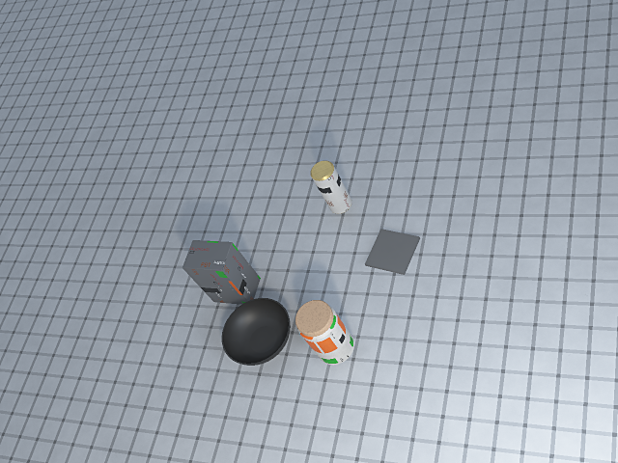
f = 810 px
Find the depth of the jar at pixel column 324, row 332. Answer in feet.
5ft

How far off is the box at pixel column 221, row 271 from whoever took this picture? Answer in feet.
5ft

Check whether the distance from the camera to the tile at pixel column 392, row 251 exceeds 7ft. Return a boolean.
false

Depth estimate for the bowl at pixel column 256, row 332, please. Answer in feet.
6ft

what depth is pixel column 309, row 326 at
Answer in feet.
5ft

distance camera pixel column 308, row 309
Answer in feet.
5ft

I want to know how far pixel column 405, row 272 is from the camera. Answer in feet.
5ft

